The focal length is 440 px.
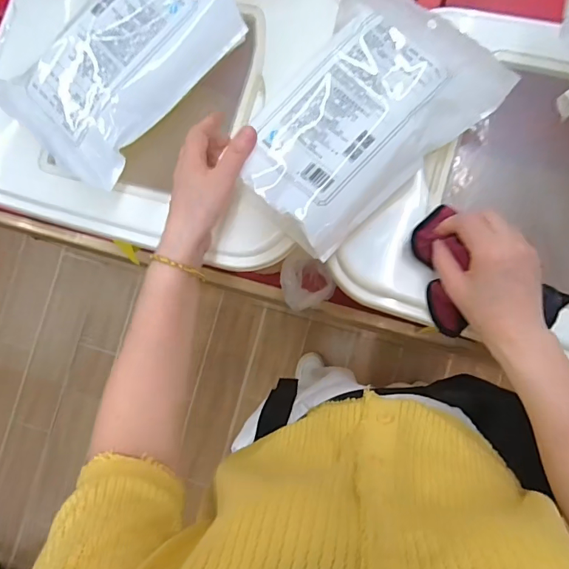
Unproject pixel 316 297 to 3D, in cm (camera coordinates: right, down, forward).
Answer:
(4.9, 2.1, 66.4)

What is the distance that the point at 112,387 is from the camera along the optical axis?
14.70 inches

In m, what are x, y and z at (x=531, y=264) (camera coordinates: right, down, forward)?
(0.210, -0.016, 0.377)

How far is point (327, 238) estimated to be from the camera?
417 millimetres

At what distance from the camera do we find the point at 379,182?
16.74 inches

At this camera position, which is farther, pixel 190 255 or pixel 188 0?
pixel 188 0

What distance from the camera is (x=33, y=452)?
150.8cm

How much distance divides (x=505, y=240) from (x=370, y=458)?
8.29 inches

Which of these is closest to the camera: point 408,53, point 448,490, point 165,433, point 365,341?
point 448,490

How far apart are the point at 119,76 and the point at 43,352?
1.371 meters

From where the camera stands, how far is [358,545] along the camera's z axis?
23.4 cm

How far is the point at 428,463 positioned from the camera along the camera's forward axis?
364mm

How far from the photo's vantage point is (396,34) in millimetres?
431

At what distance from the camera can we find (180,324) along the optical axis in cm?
39.6

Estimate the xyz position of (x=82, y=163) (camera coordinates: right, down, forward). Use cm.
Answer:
(-21.2, -12.6, 46.7)

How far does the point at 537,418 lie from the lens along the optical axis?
37.7cm

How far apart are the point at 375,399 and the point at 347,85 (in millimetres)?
292

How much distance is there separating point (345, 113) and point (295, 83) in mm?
64

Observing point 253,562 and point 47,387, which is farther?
point 47,387

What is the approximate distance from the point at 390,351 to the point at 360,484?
1127 millimetres

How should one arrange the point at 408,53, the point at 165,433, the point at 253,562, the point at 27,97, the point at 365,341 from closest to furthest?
the point at 253,562 < the point at 165,433 < the point at 408,53 < the point at 27,97 < the point at 365,341

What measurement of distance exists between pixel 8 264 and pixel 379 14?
1.551 m

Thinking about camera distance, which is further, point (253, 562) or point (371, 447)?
point (371, 447)
